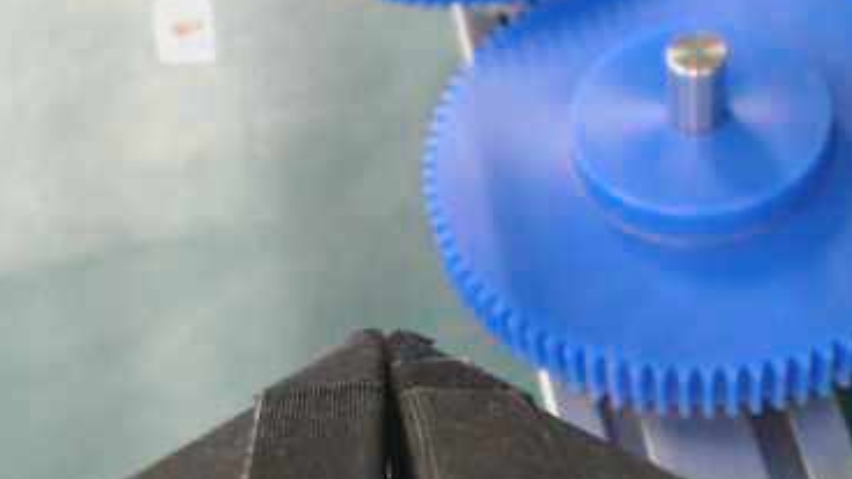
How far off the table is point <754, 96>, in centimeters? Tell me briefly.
Point <754, 96> is 6.0 cm above the table.

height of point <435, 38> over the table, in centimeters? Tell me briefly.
Measured up from the table, point <435, 38> is at 0.0 cm.

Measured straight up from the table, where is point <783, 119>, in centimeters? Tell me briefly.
Relative to the table, the height of point <783, 119> is 6.0 cm.

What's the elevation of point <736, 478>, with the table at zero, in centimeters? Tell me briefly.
Measured up from the table, point <736, 478> is at 1.7 cm.

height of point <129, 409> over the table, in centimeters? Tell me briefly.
Measured up from the table, point <129, 409> is at 0.0 cm.

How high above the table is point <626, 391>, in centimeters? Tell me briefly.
Point <626, 391> is 4.2 cm above the table.

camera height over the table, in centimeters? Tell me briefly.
The lens's height over the table is 30.5 cm.

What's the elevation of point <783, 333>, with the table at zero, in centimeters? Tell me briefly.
Measured up from the table, point <783, 333> is at 5.0 cm.

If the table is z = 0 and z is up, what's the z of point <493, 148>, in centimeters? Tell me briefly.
Relative to the table, the height of point <493, 148> is 5.1 cm.

